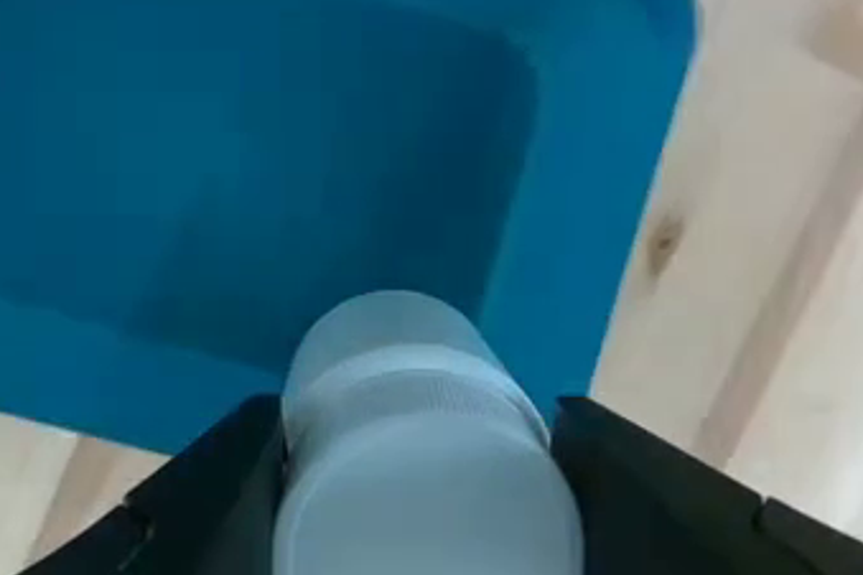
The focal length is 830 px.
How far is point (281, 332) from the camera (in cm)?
22.9
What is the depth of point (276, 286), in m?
0.227
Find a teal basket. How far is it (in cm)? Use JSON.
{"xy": [159, 151], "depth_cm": 22.1}
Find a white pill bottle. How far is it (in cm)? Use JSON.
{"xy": [421, 482], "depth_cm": 9.0}
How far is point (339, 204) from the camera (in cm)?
22.6
